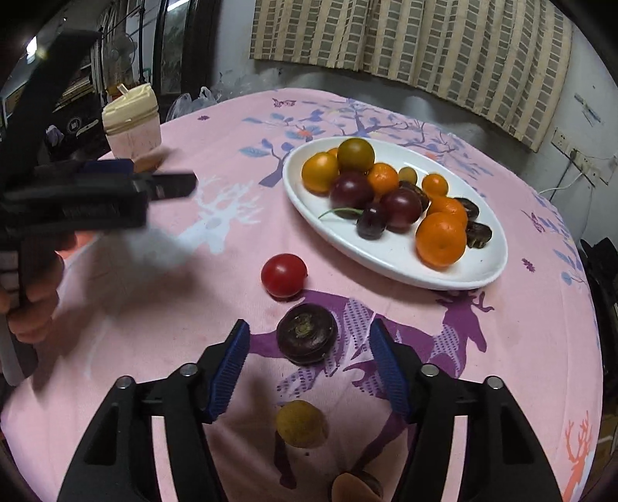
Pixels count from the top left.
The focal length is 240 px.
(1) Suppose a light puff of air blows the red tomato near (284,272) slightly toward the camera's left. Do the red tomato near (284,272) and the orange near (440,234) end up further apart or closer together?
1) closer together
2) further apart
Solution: 2) further apart
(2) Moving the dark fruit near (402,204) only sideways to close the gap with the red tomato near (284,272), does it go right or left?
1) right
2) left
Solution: 2) left
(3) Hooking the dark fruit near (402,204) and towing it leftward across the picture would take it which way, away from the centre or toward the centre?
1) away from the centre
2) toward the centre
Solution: 2) toward the centre
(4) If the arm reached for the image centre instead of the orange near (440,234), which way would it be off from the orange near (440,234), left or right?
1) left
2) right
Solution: 1) left
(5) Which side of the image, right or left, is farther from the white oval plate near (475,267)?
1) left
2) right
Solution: 1) left
